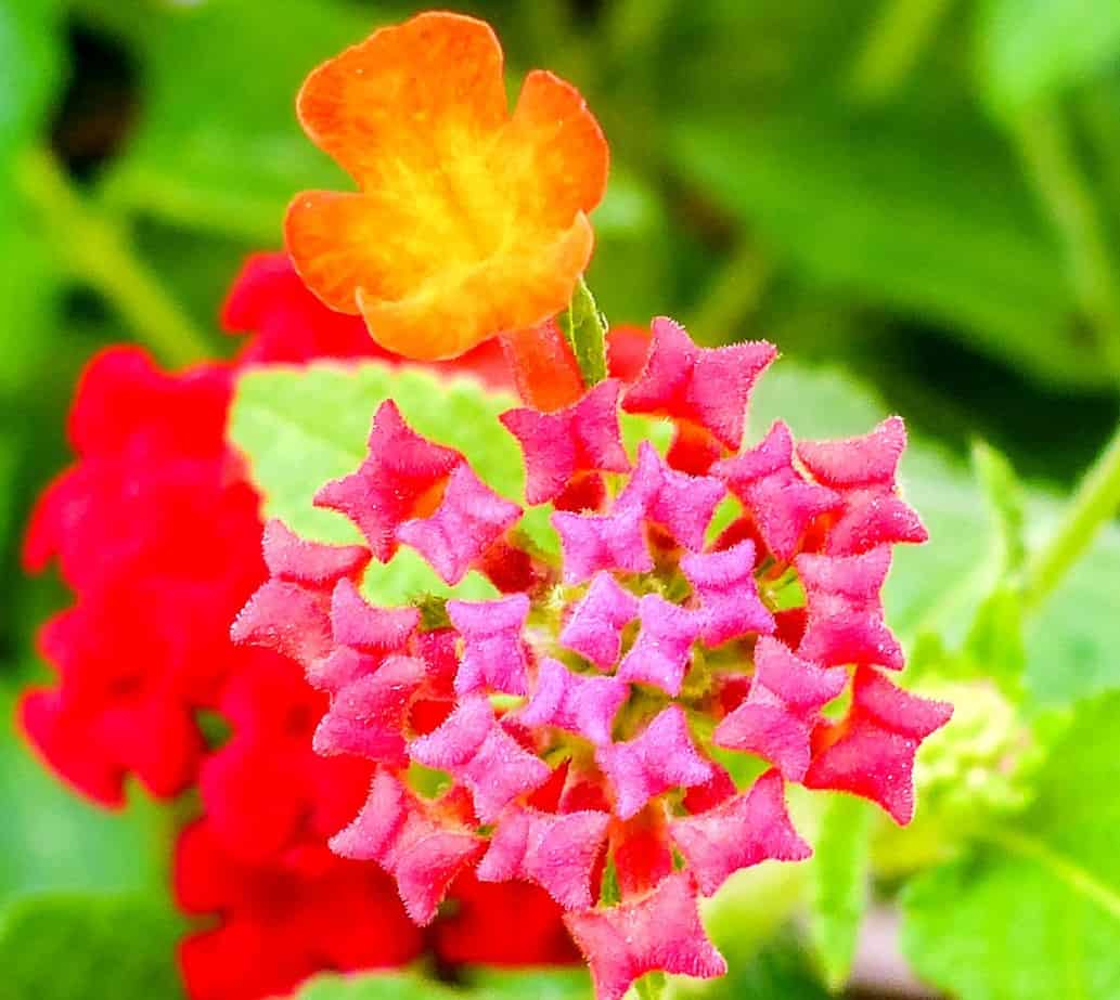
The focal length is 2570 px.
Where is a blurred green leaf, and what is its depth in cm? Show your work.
Position in the image: (898, 221)
Endpoints: (690, 117), (1110, 376)
Size in pixels = sqrt((1110 - 690)^2 + (376 - 117)^2) = 493 px
Real size: about 2.6 cm
Distance = focal length * real size / size in pixels = 2570 * 2.6 / 493 = 13.6 cm
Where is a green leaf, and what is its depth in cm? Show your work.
Position in the image: (335, 445)
Endpoints: (232, 414), (545, 510)
Size in pixels = sqrt((545 - 232)^2 + (510 - 414)^2) = 327 px
Real size: about 1.0 cm
Distance = focal length * real size / size in pixels = 2570 * 1.0 / 327 = 7.9 cm
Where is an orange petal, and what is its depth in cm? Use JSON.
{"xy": [480, 300], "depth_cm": 6.3}
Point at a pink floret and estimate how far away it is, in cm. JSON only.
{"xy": [388, 480], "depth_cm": 6.6}
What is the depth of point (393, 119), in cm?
6.5
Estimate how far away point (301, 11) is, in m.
0.13
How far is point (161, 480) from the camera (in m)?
0.09
